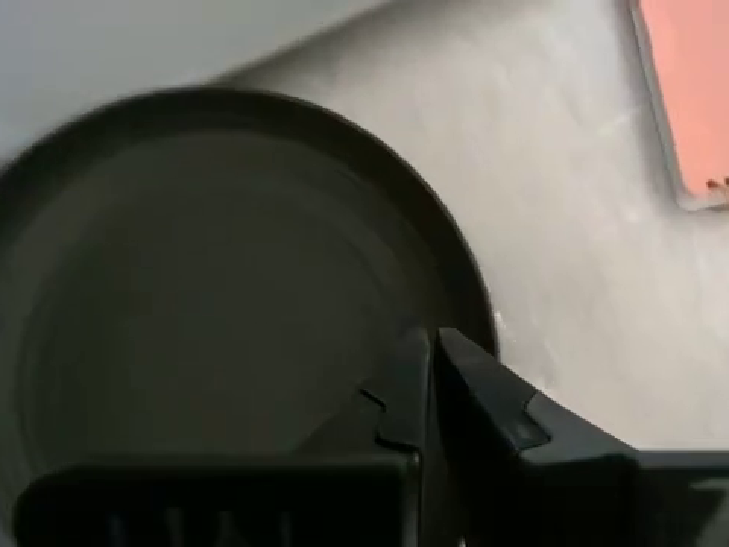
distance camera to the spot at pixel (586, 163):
22.4 cm.
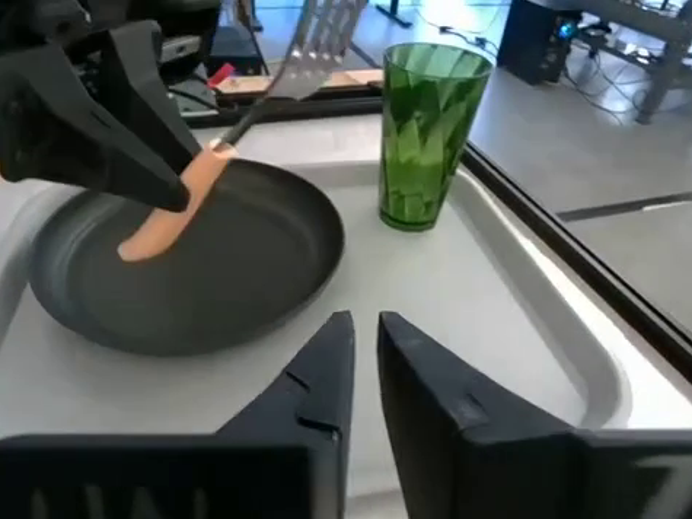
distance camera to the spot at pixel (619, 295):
41.1 cm.
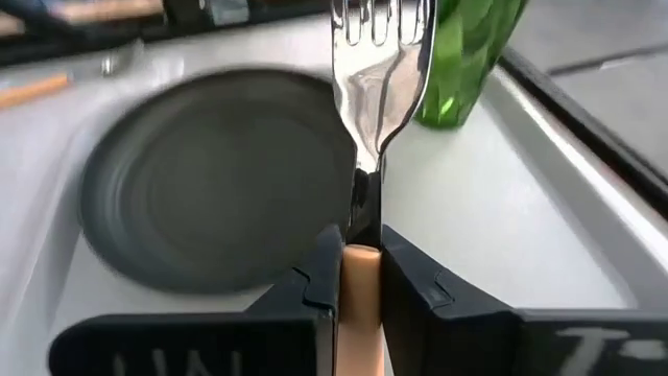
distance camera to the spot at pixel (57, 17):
43.1 cm.
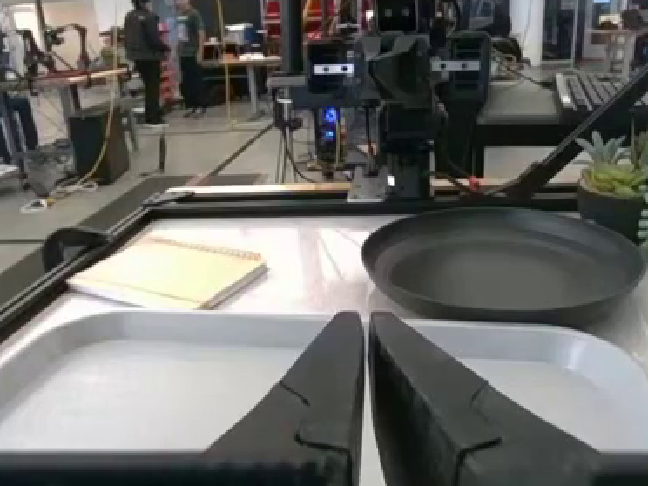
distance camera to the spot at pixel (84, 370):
42.3 cm.
